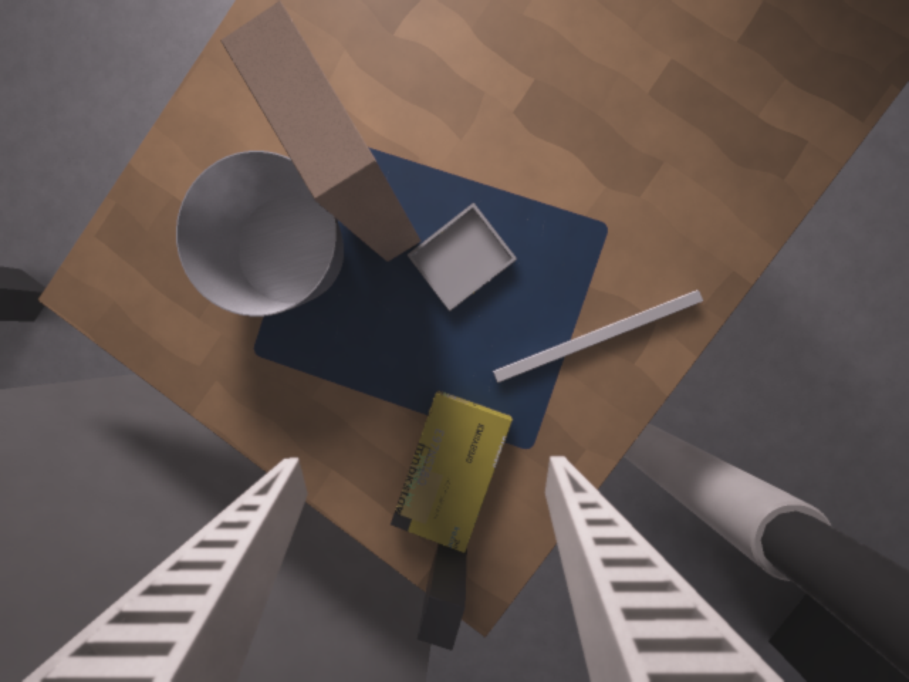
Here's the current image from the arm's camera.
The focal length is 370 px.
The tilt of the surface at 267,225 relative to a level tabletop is 0°.
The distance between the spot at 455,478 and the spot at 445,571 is 94 mm.
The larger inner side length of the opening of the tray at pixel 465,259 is 91 mm.
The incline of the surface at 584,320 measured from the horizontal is 1°.
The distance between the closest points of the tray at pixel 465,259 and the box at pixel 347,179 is 6 mm.
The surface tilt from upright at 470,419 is 90°.
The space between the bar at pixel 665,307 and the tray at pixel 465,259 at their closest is 89 mm.
